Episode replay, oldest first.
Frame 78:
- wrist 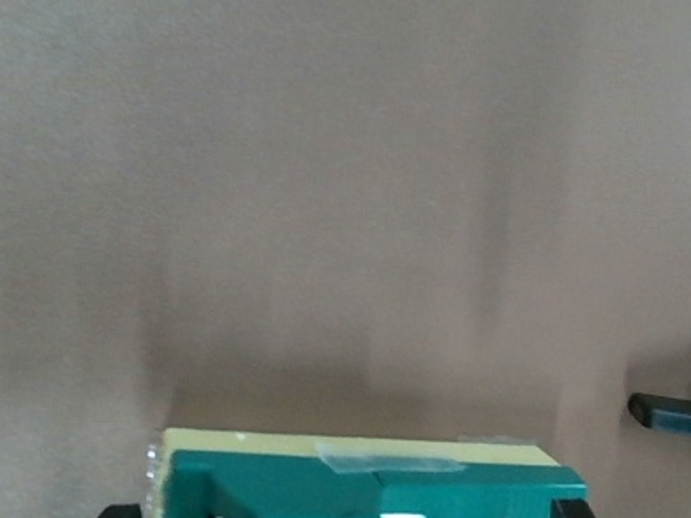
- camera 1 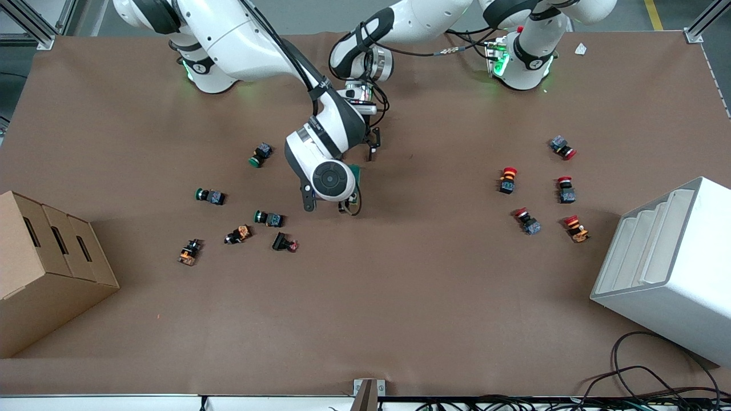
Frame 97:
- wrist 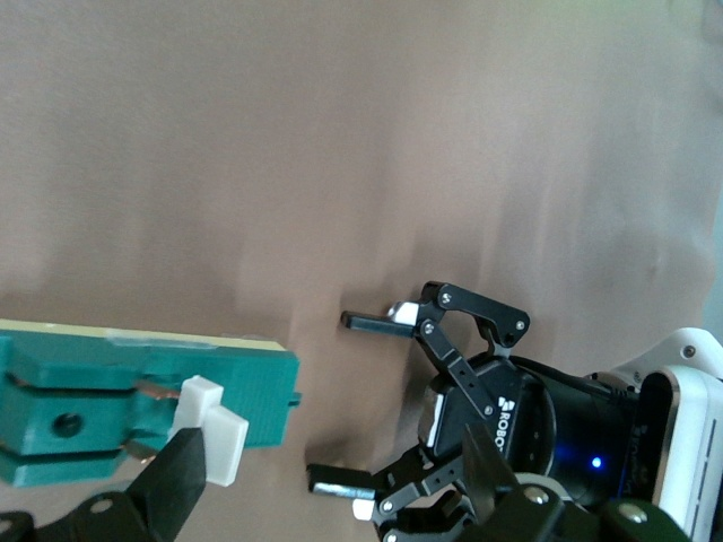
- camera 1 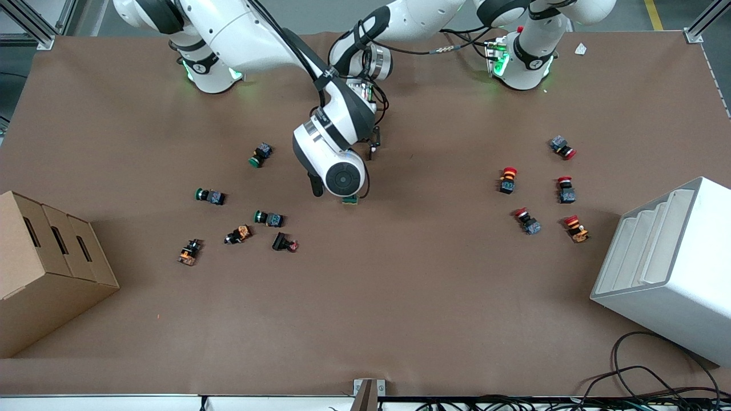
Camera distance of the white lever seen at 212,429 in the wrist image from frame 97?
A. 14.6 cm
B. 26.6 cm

A

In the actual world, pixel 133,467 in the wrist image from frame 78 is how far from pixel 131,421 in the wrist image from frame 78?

1.3 cm

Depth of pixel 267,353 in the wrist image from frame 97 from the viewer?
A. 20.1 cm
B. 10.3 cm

A

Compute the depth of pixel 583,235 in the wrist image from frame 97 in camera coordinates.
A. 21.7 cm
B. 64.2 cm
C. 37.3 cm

C

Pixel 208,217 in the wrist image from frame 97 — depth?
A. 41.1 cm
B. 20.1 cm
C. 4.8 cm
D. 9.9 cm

B

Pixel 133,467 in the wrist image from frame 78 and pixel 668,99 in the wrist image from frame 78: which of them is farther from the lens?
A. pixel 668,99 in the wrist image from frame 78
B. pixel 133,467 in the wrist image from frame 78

A

